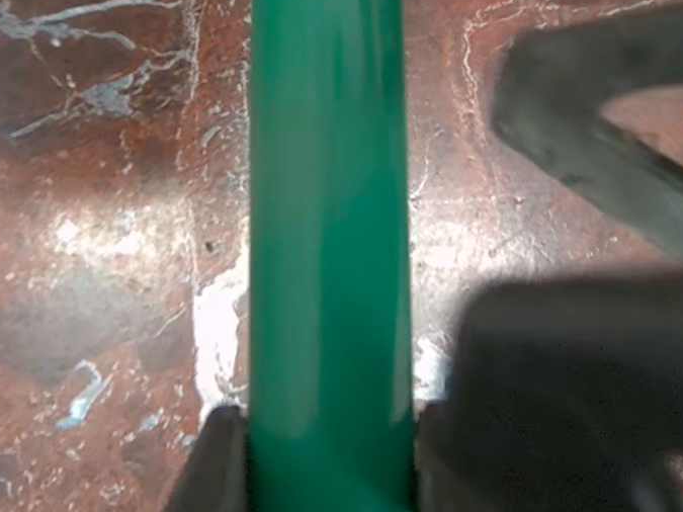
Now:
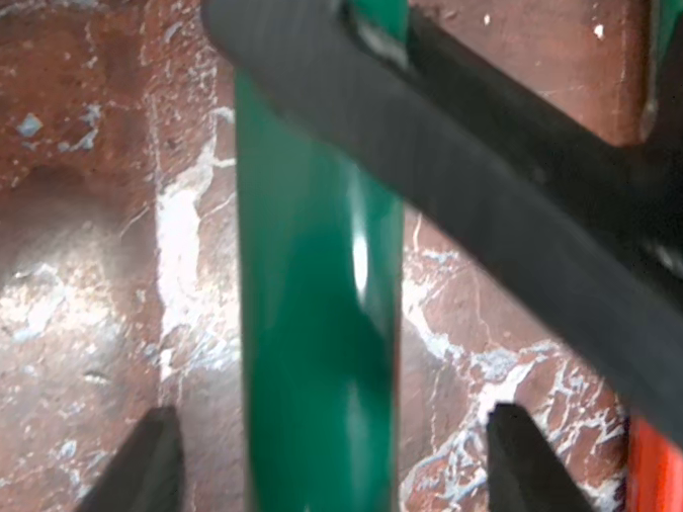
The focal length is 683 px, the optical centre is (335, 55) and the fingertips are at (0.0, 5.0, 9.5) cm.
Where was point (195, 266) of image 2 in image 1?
[233, 364]
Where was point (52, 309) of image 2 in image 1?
[92, 400]
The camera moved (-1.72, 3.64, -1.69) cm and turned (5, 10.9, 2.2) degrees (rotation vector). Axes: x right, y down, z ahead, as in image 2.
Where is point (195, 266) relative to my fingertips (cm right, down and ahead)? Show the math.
Same point in image 1: (233, 364)
Lens distortion: small
Corrected for the turn = (233, 364) rotated by (-5, -10.9, -2.2) degrees = (101, 463)
Disparity in y = 463 - 266 = 197 px
Pixels from centre = 463 - 55 = 408 px
Depth = (focal length × move down - pixels from centre × move ahead) / disparity = (683 × 3.64 - 408 × (-1.69)) / 197 = (2486.12 - (-689.52)) / 197 = 3175.64 / 197 = 16.1 cm
Right of the camera ≈ -3.3 cm
Down from the camera ≈ 4.7 cm
Offset = (right, down, depth) - fingertips = (-3.3, 4.7, 16.1) - (0.0, 5.0, 9.5) = (-3.3, -0.3, 6.6) cm
Between the fingers? no
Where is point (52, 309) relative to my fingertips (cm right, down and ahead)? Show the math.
Same point in image 1: (92, 400)
Lens distortion: small
Corrected for the turn = (92, 400) rotated by (-5, -10.9, -2.2) degrees = (-68, 530)
Disparity in y = 530 - 309 = 221 px
Pixels from centre = 530 - 55 = 475 px
Depth = (focal length × move down - pixels from centre × move ahead) / disparity = (683 × 3.64 - 475 × (-1.69)) / 221 = (2486.12 - (-802.75)) / 221 = 3288.87 / 221 = 14.9 cm
Right of the camera ≈ -6.2 cm
Down from the camera ≈ 5.2 cm
Offset = (right, down, depth) - fingertips = (-6.2, 5.2, 14.9) - (0.0, 5.0, 9.5) = (-6.2, 0.2, 5.4) cm
Between the fingers? no
